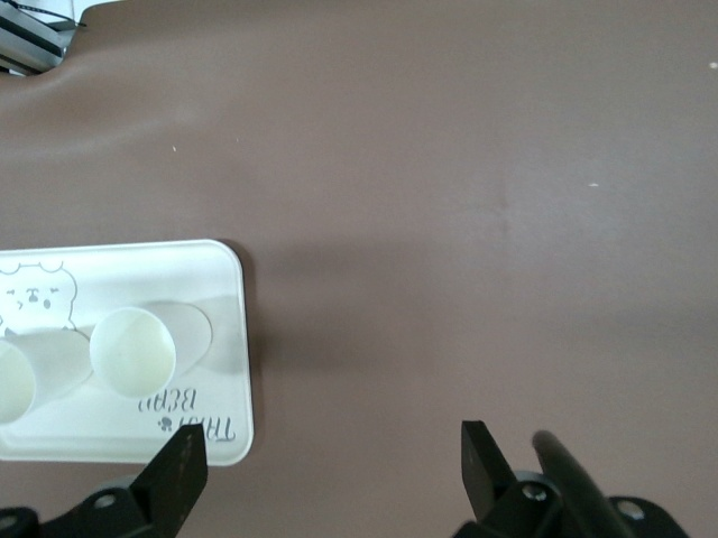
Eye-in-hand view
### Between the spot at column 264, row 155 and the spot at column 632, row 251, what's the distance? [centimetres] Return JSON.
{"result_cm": 34}

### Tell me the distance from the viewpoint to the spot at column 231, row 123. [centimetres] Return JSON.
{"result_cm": 41}

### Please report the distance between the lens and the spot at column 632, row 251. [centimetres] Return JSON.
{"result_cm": 36}

